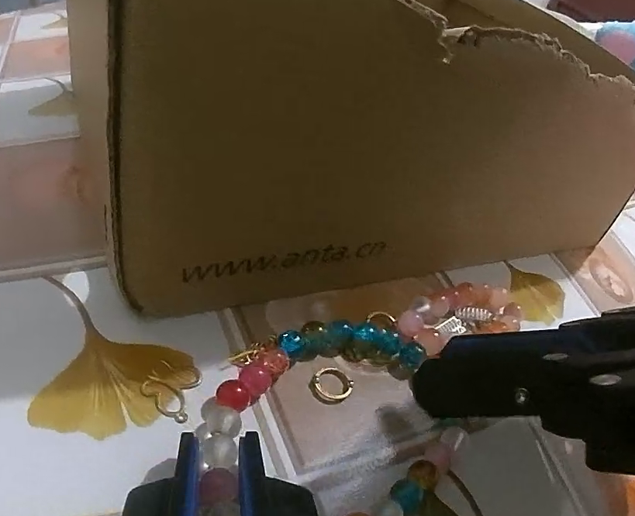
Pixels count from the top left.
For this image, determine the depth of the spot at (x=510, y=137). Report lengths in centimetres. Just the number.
16
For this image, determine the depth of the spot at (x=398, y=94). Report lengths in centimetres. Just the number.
12
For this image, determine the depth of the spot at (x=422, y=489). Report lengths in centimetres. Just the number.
13
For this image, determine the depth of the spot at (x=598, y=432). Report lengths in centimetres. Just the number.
8
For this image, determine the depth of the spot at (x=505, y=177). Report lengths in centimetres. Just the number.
18
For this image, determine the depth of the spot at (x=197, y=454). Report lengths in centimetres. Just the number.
10
